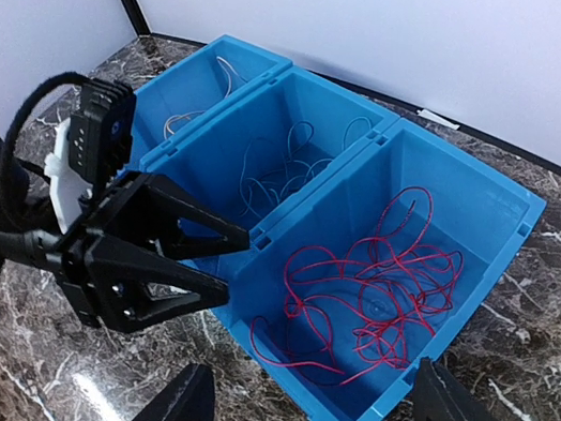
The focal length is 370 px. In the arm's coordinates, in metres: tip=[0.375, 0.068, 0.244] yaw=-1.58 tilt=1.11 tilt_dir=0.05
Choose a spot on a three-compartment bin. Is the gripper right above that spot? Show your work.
Three-compartment bin: pixel (304, 163)
Where the gripper would land: (342, 417)
Offset right in the image ≈ -0.039 m
Offset up in the image ≈ 0.295 m
Image right, in the arm's axes = (cos(yaw), sin(yaw)) = (cos(-1.58), sin(-1.58)) = (-0.009, -1.000)
Image up, in the arm's axes = (-sin(yaw), cos(yaw)) = (1.000, -0.009)
Move = offset right × image right + offset up × image up = -0.039 × (-0.009, -1.000) + 0.295 × (1.000, -0.009) = (0.295, 0.036) m
Goal = tip + move = (0.375, 0.068) + (0.295, 0.036) = (0.670, 0.104) m
Length of the move = √(0.295² + 0.036²) = 0.297 m
Lined up (within 0.02 m)? 0.297 ≥ 0.02, so no
